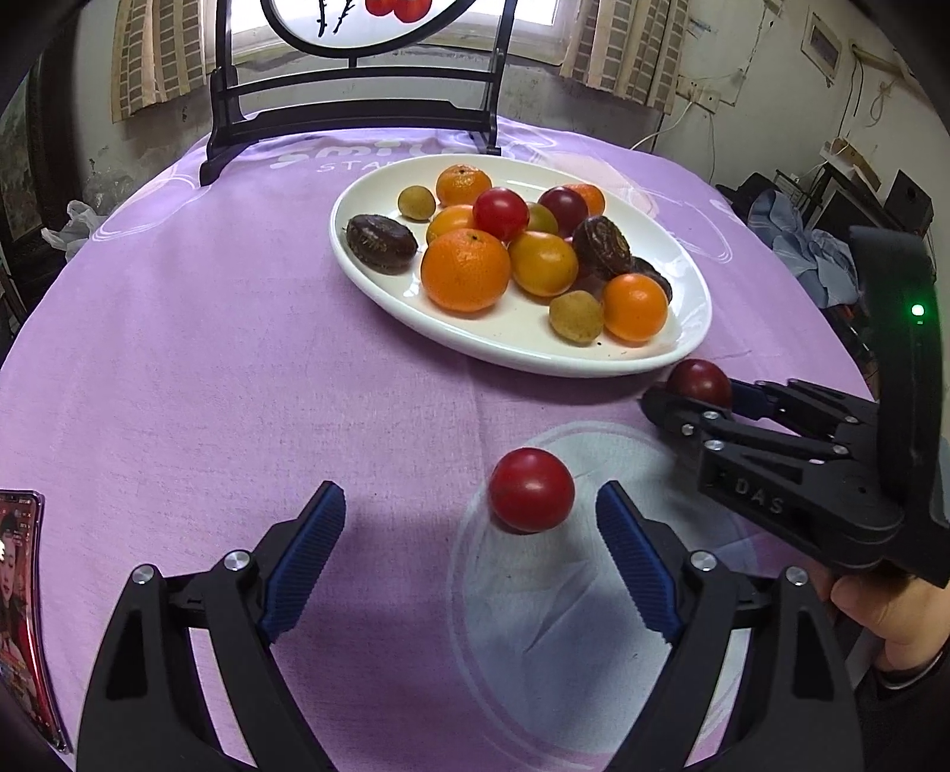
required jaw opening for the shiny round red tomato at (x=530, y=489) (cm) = 3.2
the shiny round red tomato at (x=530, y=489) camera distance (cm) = 12.2
